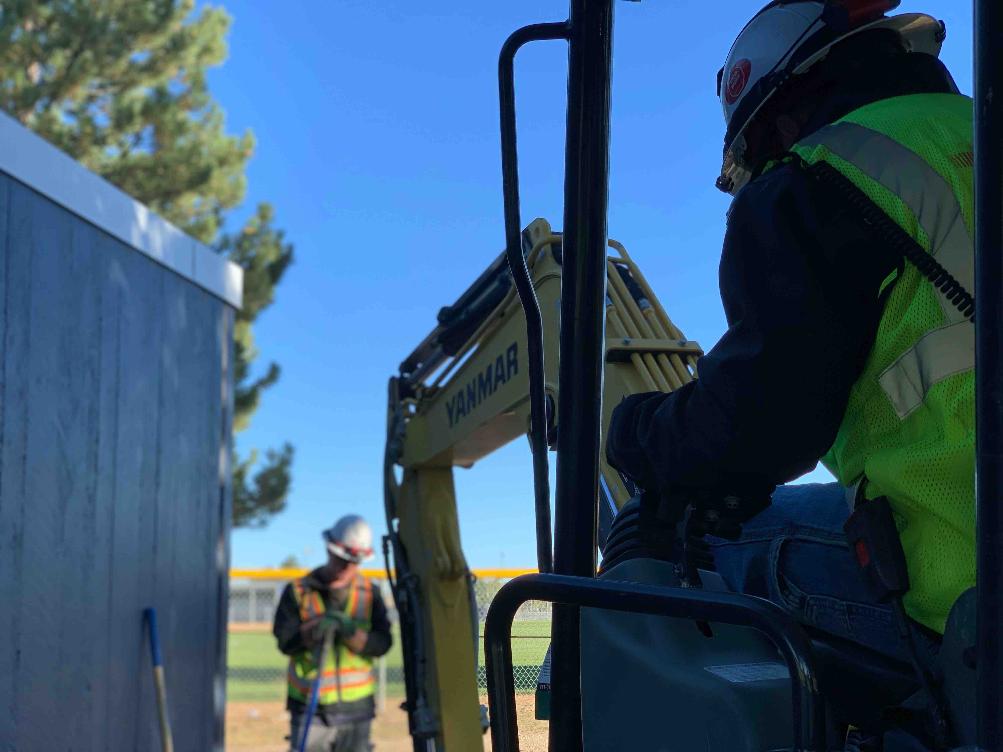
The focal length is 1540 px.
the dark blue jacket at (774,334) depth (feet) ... 6.3
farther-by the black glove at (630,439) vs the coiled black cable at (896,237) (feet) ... 0.9
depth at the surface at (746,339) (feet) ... 6.4
